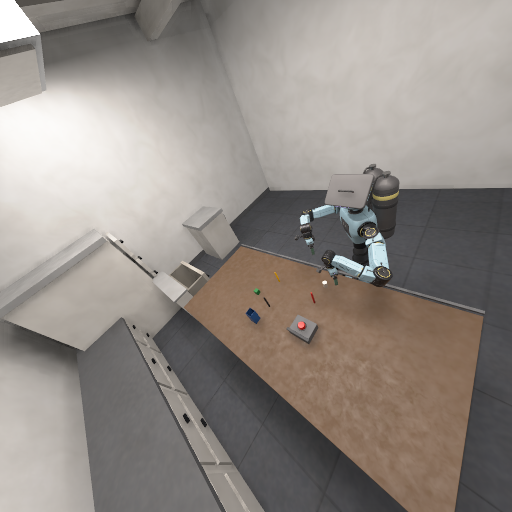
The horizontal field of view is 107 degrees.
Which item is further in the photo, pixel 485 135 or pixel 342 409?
pixel 485 135

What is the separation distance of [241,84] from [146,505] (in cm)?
547.4

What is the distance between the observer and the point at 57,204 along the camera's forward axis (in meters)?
2.490

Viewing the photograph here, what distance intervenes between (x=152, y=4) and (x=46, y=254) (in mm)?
3441

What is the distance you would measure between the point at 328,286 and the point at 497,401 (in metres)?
1.369

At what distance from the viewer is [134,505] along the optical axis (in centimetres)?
119.4

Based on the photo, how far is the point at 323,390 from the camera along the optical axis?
3.644 ft

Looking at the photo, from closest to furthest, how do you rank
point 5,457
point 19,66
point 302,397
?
point 302,397, point 19,66, point 5,457

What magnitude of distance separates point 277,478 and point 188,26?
19.112 ft

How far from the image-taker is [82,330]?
2386mm

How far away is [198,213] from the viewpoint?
3.756 metres

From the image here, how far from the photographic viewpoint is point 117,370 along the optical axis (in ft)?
6.606

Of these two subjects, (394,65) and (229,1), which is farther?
(229,1)

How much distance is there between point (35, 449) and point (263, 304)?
85.38 inches

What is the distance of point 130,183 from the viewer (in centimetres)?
299.1

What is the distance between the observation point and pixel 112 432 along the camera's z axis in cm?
157.1

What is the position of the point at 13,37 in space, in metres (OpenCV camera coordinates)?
(-1.353, -1.219, 1.056)

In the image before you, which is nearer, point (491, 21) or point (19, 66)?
point (19, 66)

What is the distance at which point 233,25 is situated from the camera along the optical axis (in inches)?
120.61

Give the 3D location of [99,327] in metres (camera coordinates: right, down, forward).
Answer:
(-2.073, 0.947, 2.508)

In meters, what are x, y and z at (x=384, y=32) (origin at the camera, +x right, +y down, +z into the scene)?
(1.499, -2.607, 2.209)

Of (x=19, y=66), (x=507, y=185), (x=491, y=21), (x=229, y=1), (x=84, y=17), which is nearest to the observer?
(x=19, y=66)

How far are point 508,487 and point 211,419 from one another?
2.130 meters
